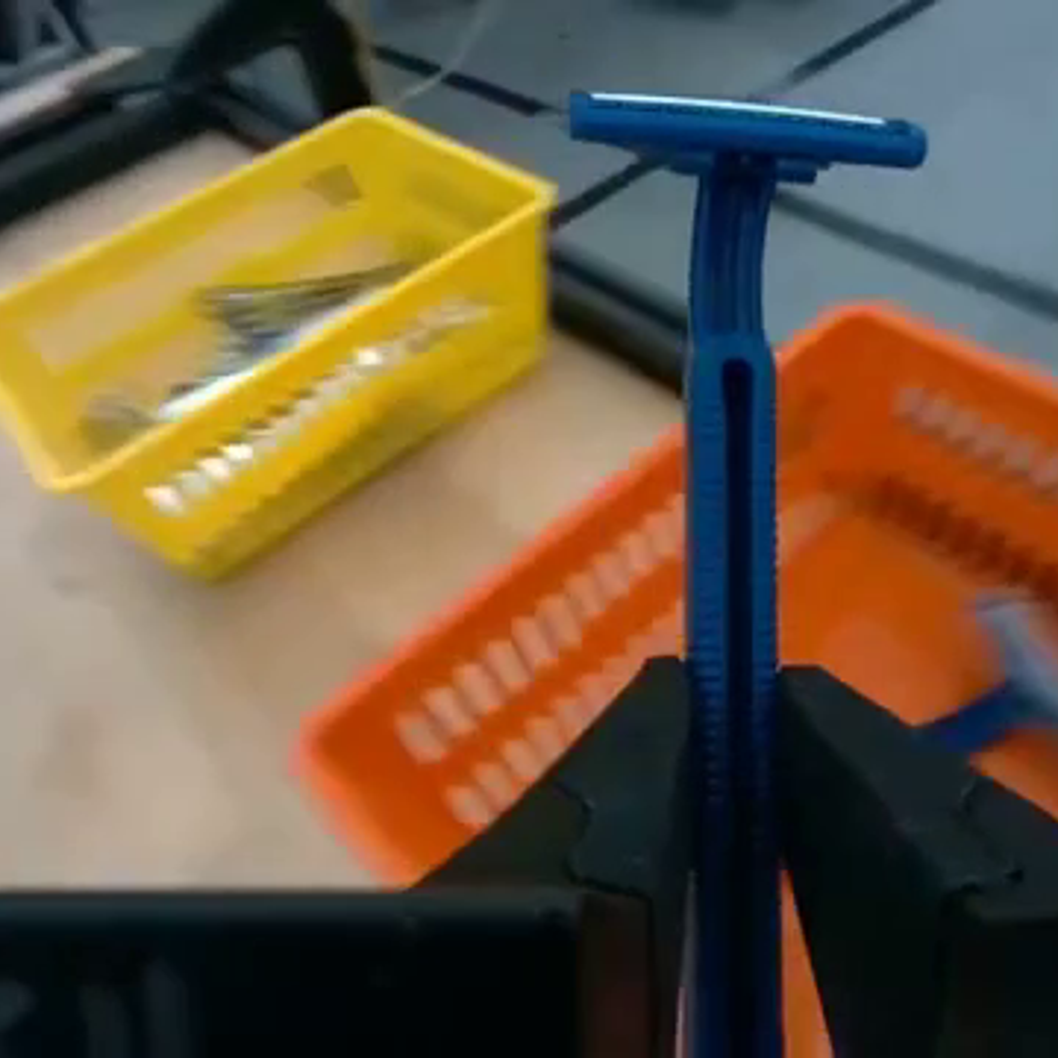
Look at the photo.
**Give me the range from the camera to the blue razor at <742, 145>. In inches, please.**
The blue razor at <742, 145> sits about 3.5in away.

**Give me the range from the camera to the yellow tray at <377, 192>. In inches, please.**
The yellow tray at <377, 192> sits about 13.3in away.

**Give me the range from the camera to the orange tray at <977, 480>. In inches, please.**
The orange tray at <977, 480> sits about 8.0in away.

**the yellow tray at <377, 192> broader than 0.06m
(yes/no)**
yes

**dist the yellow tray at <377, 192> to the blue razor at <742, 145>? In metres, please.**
About 0.281m.

